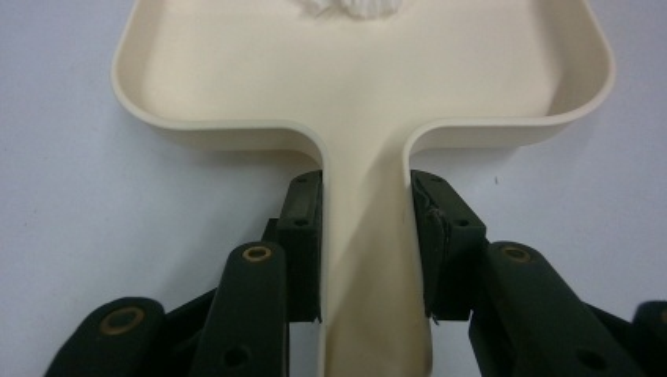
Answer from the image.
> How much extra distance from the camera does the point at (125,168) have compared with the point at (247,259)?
3 inches
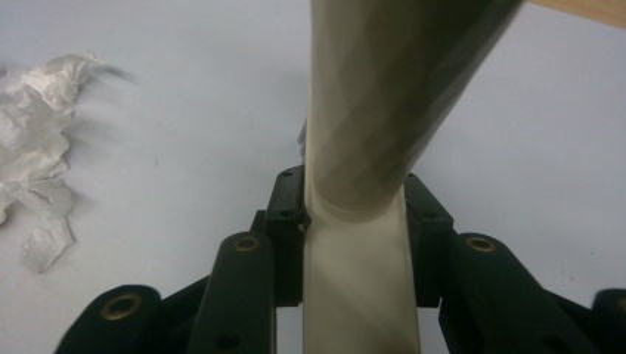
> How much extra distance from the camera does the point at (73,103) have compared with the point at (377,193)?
5 inches
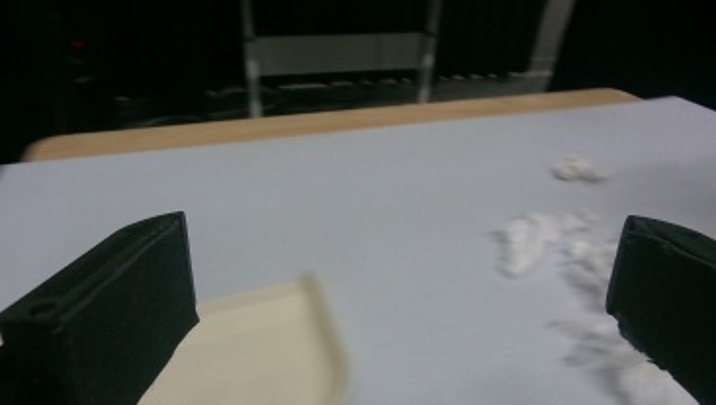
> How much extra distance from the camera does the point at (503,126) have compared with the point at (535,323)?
9 inches
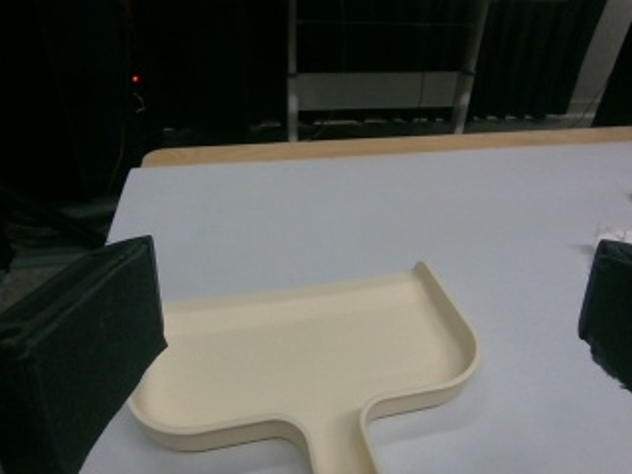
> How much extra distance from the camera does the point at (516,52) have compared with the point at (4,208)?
33 inches
